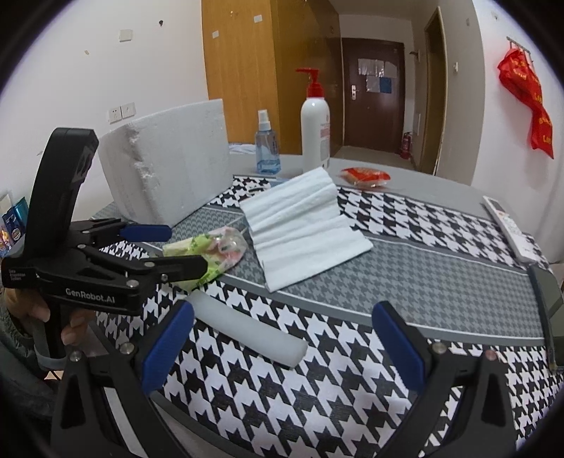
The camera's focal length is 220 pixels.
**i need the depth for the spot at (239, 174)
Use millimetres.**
Looks like 425 mm.

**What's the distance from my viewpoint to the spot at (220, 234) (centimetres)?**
Roughly 19.3 cm from the viewpoint.

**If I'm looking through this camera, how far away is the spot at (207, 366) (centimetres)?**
The spot at (207, 366) sits about 12.9 cm away.

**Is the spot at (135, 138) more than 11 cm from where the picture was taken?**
yes

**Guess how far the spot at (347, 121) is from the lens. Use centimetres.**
Somewhere near 318.0 cm.

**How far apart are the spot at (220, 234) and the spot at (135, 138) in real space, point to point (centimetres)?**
Looks like 16.1 cm.

